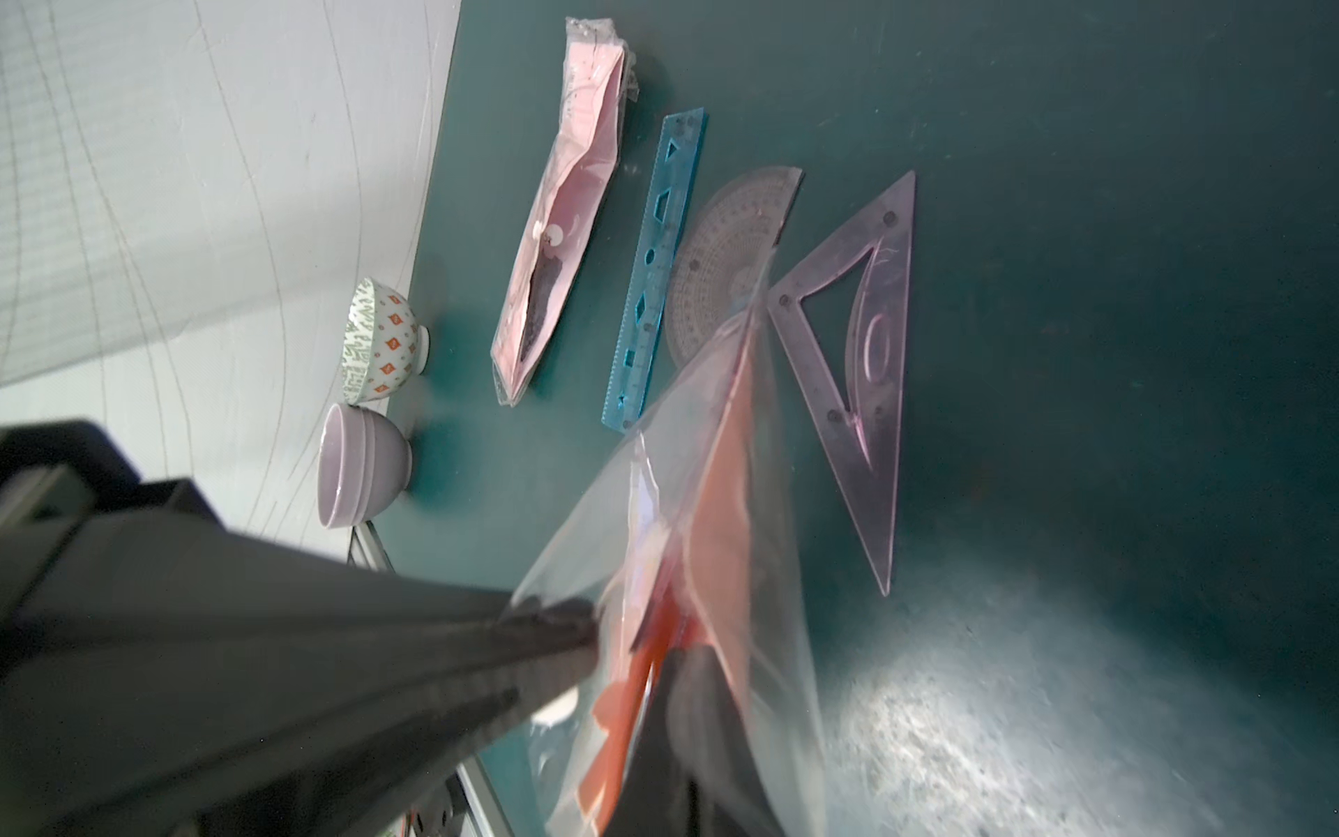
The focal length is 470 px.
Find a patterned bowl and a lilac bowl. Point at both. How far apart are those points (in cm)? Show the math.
Patterned bowl: pixel (381, 340), depth ≈ 44.1 cm
Lilac bowl: pixel (362, 464), depth ≈ 44.6 cm
Difference across the image ≈ 11.2 cm
Depth difference = 44.6 − 44.1 = 0.5 cm
Total distance = √(difference across the image² + depth difference²) = √(11.2² + 0.5²) = 11.2 cm
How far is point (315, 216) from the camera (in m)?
0.50
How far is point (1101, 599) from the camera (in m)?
0.12
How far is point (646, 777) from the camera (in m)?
0.06
